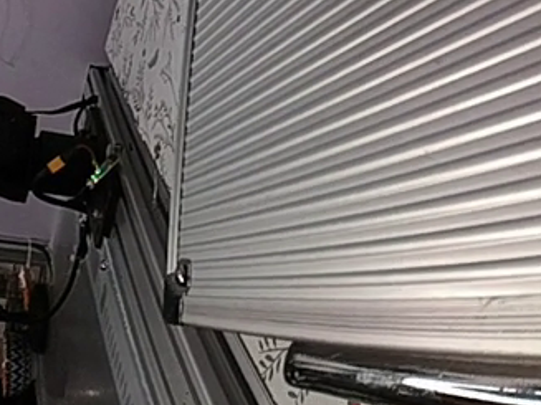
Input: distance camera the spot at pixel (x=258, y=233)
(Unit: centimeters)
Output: 12.4 centimetres
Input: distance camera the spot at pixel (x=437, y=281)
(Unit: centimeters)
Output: 7.8 centimetres
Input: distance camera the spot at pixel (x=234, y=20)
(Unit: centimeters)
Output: 15.2 centimetres
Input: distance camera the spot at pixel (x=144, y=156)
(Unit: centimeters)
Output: 42.5 centimetres
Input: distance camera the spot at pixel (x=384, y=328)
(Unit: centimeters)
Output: 8.5 centimetres
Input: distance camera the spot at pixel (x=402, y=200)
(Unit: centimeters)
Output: 8.6 centimetres
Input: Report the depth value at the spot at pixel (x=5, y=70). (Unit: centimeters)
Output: 67.5 centimetres
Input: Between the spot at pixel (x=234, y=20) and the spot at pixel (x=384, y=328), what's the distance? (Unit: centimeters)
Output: 10.0 centimetres
